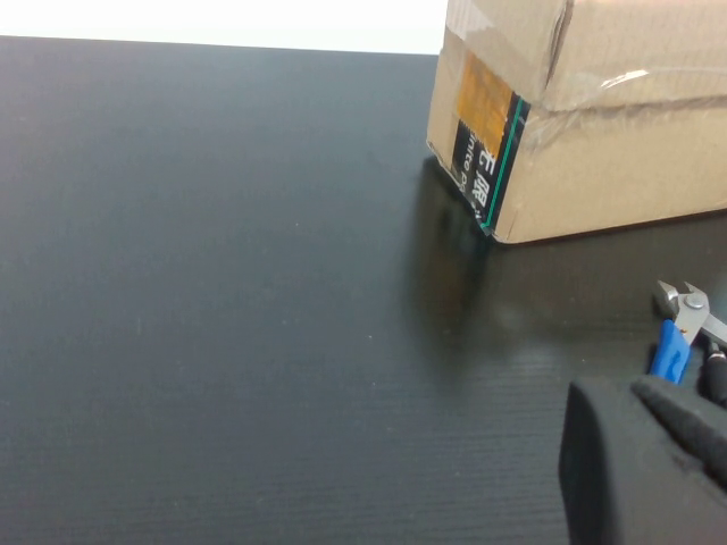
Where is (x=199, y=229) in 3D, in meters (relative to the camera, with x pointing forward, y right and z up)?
(0.383, -0.089, 0.029)

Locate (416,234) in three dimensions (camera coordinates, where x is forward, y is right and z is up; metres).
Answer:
(0.389, 0.032, 0.027)

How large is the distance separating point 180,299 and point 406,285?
11.4 centimetres

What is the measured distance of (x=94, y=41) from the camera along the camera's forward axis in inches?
22.90

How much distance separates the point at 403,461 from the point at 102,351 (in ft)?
0.473

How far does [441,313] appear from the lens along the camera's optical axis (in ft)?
1.115

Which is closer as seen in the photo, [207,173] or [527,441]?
[527,441]

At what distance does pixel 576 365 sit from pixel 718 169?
6.09 inches

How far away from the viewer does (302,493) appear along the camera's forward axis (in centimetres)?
26.2

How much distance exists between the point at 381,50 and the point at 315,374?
0.390m

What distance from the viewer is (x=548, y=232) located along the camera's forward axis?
38.0 cm

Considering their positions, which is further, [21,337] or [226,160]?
[226,160]

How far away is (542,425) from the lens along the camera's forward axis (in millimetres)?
289

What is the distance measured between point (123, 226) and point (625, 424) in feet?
1.113

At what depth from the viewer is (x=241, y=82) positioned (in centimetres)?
53.3

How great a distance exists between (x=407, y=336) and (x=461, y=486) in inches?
3.23

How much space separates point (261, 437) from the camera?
11.01 inches

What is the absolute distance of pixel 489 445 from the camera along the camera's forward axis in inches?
11.05

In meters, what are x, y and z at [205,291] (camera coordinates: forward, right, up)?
(0.345, -0.077, -0.005)

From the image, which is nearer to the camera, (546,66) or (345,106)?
(546,66)

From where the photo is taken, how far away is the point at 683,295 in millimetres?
346
